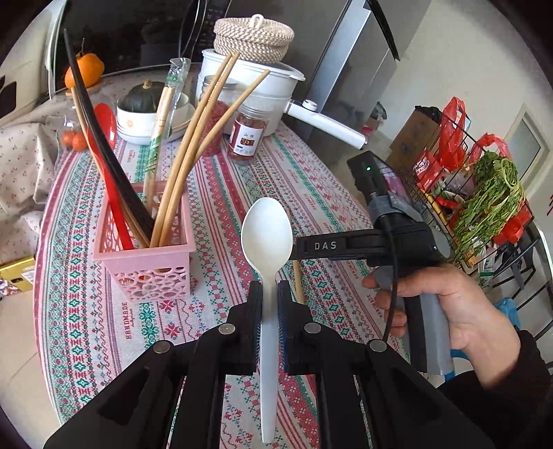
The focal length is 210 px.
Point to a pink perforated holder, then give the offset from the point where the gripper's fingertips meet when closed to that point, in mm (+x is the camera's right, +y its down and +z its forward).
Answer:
(145, 255), offset (-84, -20, -5)

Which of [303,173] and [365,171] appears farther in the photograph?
[303,173]

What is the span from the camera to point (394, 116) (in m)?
2.115

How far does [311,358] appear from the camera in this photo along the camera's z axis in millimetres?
67

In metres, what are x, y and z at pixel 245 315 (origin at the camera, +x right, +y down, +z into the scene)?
(-0.011, 0.036, 0.088)

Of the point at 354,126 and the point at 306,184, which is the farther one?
the point at 354,126

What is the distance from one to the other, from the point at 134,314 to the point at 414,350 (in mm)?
273

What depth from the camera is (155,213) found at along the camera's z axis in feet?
0.562

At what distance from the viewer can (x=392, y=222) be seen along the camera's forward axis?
5.91 inches

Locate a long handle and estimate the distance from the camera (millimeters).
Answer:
(325, 121), 437 millimeters

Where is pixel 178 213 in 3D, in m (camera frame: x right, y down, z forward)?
(-0.087, -0.018, 0.187)

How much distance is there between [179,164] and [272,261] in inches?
4.23

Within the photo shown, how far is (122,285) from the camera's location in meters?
0.149

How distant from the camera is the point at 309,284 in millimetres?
273

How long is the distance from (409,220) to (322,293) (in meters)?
0.159

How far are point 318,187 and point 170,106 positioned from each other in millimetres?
346

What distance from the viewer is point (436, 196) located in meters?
0.357

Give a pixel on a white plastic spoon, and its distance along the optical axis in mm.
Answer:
(266, 235), 149 mm

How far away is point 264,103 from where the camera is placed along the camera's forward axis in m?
0.323

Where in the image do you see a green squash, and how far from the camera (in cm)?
[145,107], 28.4 cm

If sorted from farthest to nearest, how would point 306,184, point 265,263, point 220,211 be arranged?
point 306,184, point 220,211, point 265,263
